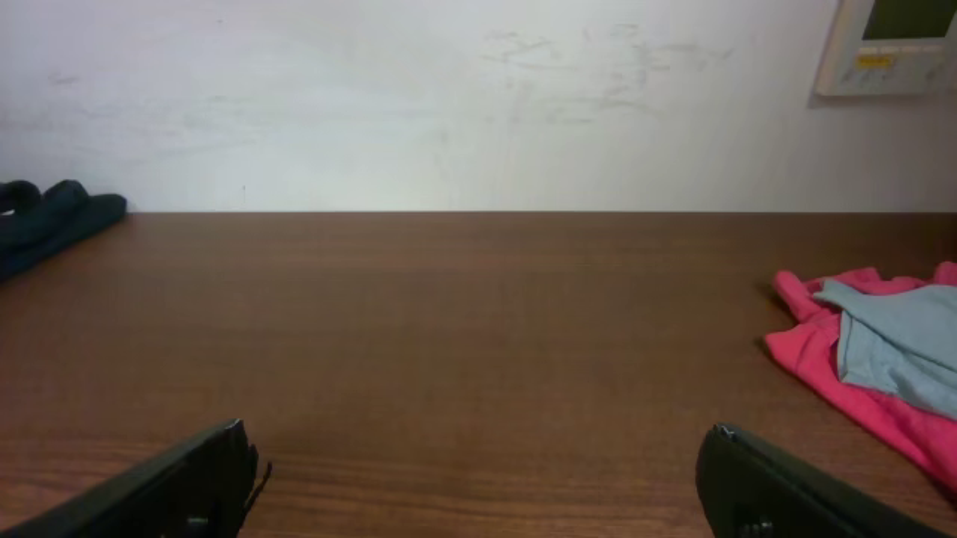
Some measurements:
What's the straight-line gap from fingertip to the grey-blue garment seen at (899, 328)? No need to be exact.
Around 420 mm.
Estimate how far the red garment seen at (915, 431) sits to the left or right of the gripper tips. No need to be exact.
Right by 264 mm.
What is the forward (approach-axis) distance from the jaw tips to the red garment seen at (915, 431)? No need to be exact.
Around 152 mm.
